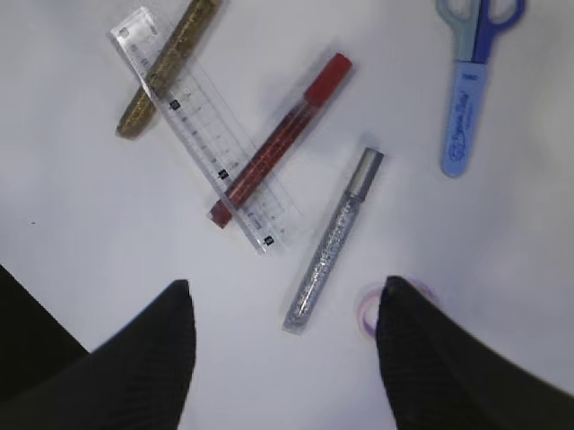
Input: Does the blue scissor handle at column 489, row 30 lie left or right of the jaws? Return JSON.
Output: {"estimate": "right"}
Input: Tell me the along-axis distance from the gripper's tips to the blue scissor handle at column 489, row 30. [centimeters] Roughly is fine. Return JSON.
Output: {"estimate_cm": 18}
